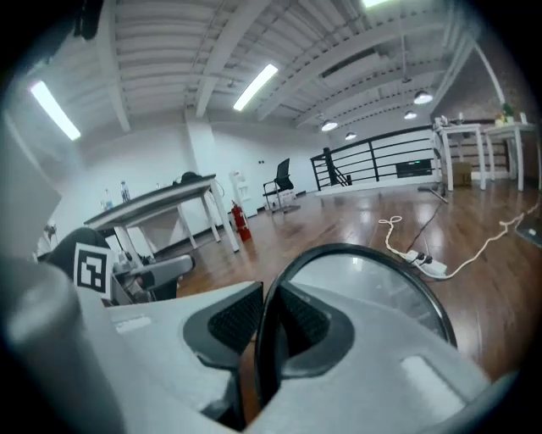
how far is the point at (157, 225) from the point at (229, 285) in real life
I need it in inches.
95.2 in
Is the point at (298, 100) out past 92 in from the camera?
Yes
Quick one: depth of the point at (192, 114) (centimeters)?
214.5 cm
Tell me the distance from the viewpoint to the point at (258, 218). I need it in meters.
2.529 m
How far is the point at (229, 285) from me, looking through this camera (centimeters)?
70.5 cm
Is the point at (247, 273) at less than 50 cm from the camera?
No
